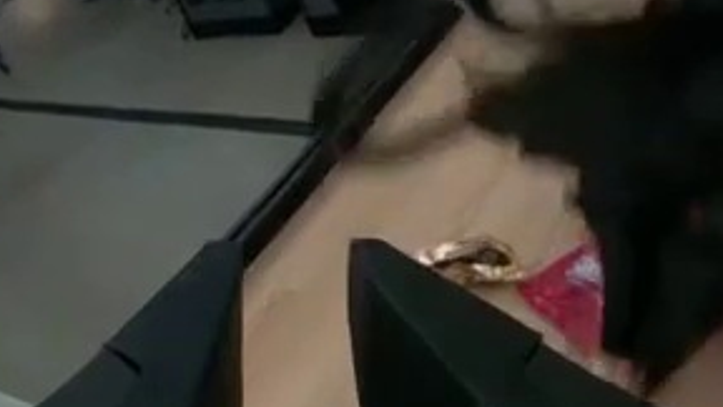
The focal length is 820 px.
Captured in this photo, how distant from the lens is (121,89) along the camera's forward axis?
10.272ft

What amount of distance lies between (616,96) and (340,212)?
0.345m

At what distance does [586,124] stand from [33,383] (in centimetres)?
190.3

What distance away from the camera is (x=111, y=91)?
3.150 m

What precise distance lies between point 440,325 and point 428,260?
17.18 inches

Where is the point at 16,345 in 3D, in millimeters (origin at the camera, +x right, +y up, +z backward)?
(-900, -377, -2036)

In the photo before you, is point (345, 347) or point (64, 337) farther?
point (64, 337)

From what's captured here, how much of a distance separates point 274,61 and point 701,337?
104.24 inches

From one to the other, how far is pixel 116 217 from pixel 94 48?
156.0 centimetres

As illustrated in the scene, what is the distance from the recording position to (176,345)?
0.073 meters

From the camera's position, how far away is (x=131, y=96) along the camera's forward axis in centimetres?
305.7

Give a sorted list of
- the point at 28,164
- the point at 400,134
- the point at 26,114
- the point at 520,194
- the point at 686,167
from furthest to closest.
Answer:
the point at 26,114, the point at 28,164, the point at 400,134, the point at 520,194, the point at 686,167

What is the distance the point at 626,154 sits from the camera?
25.4cm

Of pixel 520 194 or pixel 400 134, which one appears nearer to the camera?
pixel 520 194

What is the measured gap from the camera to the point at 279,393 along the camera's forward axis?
1.531ft

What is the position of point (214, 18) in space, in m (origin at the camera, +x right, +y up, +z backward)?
(-0.580, 0.729, -3.136)

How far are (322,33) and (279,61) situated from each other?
7.29 inches

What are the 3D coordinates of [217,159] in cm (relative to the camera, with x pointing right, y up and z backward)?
(-44.3, 13.3, -245.4)

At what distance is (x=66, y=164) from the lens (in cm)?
276.8

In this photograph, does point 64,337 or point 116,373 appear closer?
point 116,373

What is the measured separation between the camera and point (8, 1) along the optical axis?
471.8cm

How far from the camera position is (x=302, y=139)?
2378 millimetres

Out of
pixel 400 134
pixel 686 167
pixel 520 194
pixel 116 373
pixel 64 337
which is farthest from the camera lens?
pixel 64 337
